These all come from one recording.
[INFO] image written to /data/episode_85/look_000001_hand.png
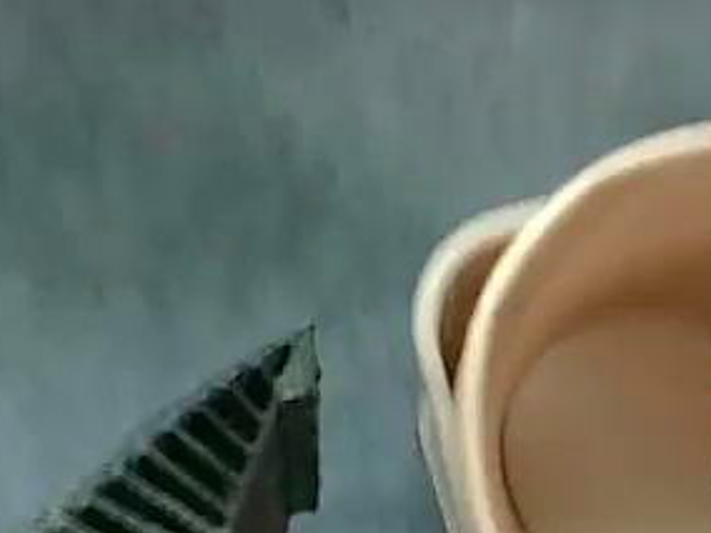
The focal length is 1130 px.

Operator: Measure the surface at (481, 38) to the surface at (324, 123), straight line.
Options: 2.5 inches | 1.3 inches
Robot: 2.5 inches
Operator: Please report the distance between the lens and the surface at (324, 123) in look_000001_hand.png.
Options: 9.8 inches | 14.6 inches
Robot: 14.6 inches
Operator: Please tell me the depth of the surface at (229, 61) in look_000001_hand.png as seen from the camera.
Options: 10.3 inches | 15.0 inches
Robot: 15.0 inches
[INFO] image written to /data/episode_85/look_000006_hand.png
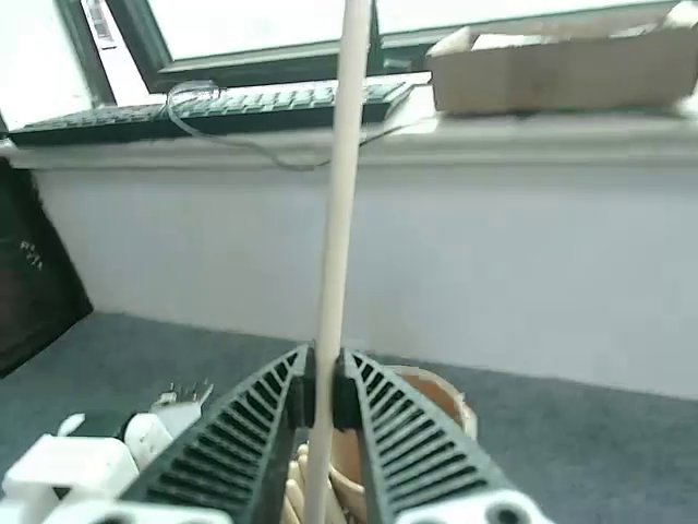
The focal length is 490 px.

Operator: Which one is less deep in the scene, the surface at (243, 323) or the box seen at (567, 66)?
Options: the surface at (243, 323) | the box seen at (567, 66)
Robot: the box seen at (567, 66)
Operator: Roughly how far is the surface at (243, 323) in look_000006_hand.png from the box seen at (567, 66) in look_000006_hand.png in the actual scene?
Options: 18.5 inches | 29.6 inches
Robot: 18.5 inches
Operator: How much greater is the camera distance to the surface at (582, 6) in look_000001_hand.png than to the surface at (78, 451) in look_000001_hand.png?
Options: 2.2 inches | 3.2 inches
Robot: 2.2 inches
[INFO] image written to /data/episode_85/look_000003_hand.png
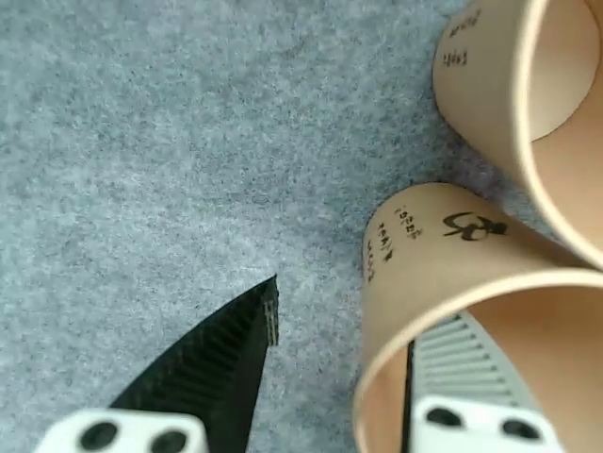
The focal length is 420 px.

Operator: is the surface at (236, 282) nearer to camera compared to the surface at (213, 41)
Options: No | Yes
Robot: No
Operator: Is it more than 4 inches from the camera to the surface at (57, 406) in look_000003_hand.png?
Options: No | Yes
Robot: Yes
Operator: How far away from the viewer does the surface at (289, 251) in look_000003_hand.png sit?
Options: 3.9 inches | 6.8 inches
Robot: 6.8 inches
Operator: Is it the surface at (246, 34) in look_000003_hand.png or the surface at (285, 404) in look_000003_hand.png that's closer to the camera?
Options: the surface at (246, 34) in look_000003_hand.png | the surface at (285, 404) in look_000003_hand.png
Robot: the surface at (246, 34) in look_000003_hand.png
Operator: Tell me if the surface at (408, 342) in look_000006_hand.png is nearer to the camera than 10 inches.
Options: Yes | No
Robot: No
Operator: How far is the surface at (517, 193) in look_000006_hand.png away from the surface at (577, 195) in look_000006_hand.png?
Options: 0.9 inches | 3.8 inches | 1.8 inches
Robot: 1.8 inches
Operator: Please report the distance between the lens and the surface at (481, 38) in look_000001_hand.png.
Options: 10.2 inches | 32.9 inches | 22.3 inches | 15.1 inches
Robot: 15.1 inches
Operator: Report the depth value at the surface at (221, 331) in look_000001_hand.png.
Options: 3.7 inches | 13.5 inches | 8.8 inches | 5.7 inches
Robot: 13.5 inches
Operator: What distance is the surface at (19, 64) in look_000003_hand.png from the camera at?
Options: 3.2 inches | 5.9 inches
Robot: 5.9 inches
